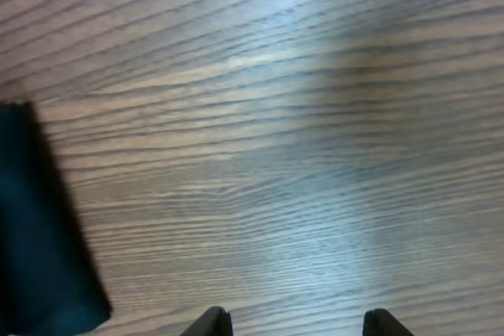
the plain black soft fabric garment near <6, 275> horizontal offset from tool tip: 19.7 cm left
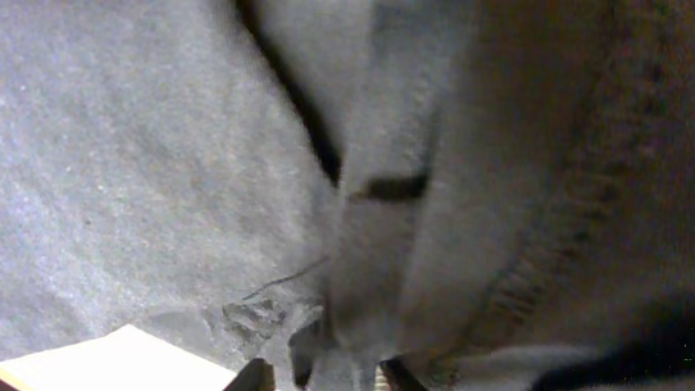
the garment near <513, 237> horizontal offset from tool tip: 4.1 cm right
